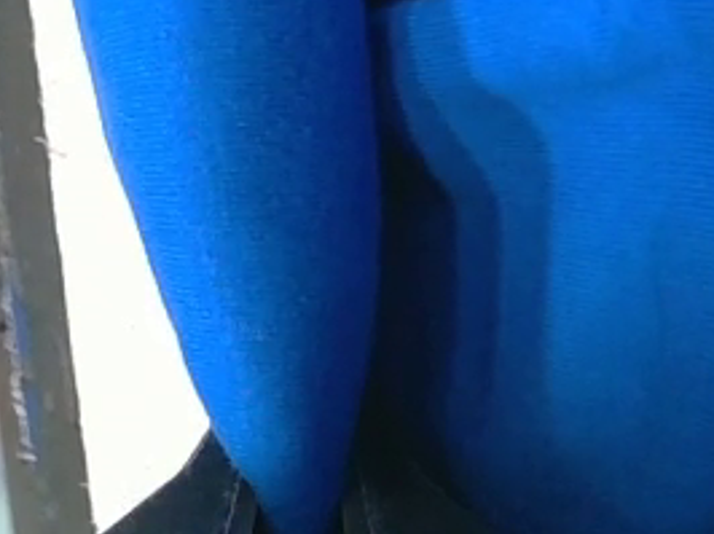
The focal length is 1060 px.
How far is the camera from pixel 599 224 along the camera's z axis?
0.10 metres

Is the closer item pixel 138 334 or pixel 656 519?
pixel 656 519

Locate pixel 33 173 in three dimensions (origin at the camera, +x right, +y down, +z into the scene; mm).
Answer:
(-97, -28, 311)

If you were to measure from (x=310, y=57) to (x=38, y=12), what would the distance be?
0.20 m

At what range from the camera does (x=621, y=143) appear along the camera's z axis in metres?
0.10

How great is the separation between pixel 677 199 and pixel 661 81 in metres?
0.01

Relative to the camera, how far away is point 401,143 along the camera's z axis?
0.12 meters

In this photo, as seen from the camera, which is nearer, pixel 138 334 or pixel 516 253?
pixel 516 253

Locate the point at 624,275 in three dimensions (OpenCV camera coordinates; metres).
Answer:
(0.024, 0.001, 0.097)

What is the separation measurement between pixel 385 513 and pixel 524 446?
2.1cm

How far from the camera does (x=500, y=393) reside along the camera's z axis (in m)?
0.11

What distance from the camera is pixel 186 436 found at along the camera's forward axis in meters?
0.22

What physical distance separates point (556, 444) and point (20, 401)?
295mm

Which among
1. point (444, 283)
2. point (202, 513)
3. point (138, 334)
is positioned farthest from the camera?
point (138, 334)

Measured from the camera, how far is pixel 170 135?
10.7cm

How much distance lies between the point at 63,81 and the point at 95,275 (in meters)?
0.05

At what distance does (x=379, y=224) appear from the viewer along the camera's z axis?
0.11 metres

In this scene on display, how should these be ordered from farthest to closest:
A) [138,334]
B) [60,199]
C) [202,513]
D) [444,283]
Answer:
[60,199]
[138,334]
[444,283]
[202,513]

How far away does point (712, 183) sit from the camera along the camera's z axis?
0.09 metres

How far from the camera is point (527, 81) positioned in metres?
0.10

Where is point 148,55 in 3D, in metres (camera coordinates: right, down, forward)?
(-0.021, -0.022, 0.108)
